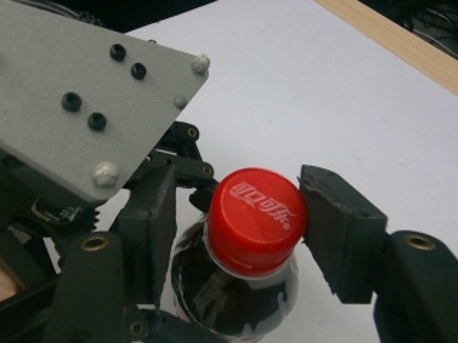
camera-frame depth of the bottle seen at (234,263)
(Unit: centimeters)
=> Approximately 10.4 cm.
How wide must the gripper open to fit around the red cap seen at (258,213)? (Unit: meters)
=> It measures about 0.033 m.
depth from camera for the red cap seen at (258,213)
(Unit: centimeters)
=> Depth: 10.3 cm.
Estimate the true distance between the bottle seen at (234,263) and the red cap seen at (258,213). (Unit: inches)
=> 0.7 in
